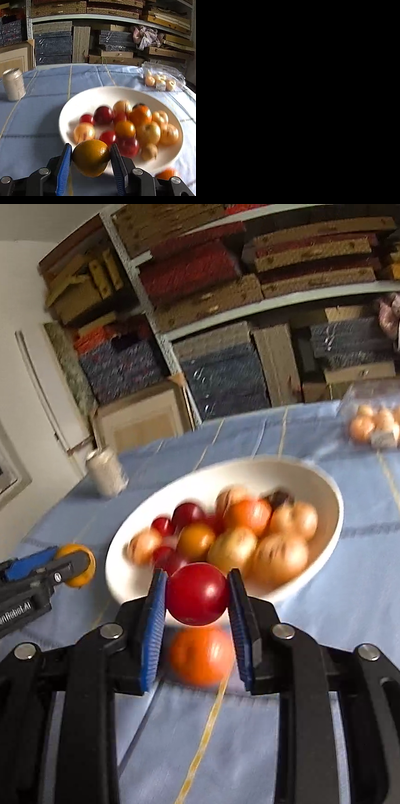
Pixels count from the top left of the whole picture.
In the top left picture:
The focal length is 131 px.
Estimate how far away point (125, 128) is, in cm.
21.5
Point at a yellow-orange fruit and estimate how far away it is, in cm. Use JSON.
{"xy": [91, 157], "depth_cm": 10.7}
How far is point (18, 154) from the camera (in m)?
0.208
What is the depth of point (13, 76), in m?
0.308
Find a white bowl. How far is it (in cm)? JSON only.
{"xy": [69, 107], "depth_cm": 27.5}
